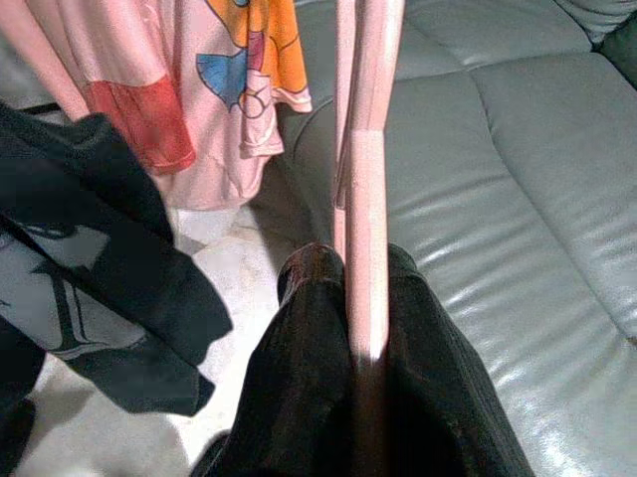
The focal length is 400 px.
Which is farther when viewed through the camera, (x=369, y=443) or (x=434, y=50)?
(x=434, y=50)

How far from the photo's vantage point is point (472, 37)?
1.864 ft

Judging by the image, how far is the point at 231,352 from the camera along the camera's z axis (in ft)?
2.386

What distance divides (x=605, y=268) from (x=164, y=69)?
514mm

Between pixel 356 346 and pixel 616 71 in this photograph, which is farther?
pixel 616 71

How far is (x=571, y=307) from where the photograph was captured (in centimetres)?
39.9

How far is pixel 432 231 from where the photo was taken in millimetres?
410

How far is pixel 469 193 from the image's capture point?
433 mm

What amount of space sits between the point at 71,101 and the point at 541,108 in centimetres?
59.9

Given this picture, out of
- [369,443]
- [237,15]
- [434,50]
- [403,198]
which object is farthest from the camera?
[434,50]

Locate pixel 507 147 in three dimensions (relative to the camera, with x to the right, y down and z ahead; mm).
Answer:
(234, -105, 496)

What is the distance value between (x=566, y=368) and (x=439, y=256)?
0.150 meters

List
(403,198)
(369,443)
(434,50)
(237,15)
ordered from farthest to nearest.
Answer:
1. (434,50)
2. (403,198)
3. (237,15)
4. (369,443)

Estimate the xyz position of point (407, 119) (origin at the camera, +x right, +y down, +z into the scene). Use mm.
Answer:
(104, -129, 462)

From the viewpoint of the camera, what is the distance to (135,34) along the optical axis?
366 millimetres

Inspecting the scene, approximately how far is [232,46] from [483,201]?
295mm

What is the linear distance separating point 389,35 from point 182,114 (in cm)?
42.0

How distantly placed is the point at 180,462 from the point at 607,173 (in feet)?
2.401

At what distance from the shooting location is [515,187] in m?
0.463

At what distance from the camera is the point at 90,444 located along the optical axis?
0.622m

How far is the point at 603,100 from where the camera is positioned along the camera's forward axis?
568 millimetres

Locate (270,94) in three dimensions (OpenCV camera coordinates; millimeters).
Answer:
(-45, -135, 395)
